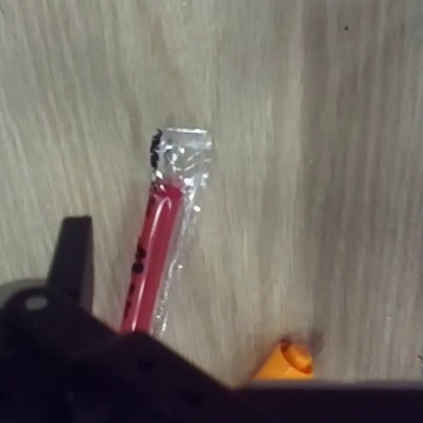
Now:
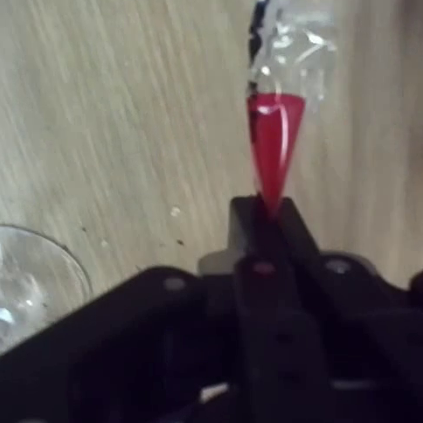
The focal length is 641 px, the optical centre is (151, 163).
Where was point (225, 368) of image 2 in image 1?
on the gripper
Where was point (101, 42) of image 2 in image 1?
[26, 184]
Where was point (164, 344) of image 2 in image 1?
on the gripper
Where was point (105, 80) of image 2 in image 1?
[27, 219]
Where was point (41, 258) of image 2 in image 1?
out of view
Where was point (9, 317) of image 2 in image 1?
out of view
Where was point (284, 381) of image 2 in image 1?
on the gripper
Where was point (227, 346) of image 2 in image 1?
on the gripper
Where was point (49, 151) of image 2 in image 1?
out of view
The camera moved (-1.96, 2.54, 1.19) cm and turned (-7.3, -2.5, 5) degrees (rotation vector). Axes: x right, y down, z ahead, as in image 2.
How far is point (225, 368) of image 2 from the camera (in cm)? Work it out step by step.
In image 1: it moves with the camera, so can't triangulate
Depth by eye ≈ 12.6 cm
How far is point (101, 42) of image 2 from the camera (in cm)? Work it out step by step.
In image 1: (26, 184)
Lens distortion: small
Corrected for the turn = (26, 184) rotated by (7.3, 2.5, -5) degrees = (53, 112)
Shift in y = 112 - 42 = 70 px
Pixels from centre = 112 - 163 = -51 px
Depth = (focal length · move down - pixels from centre · move ahead) / shift = (641 · 2.54 - (-51) · 1.19) / 70 = (1628.14 - (-60.69)) / 70 = 1688.83 / 70 = 24.1 cm
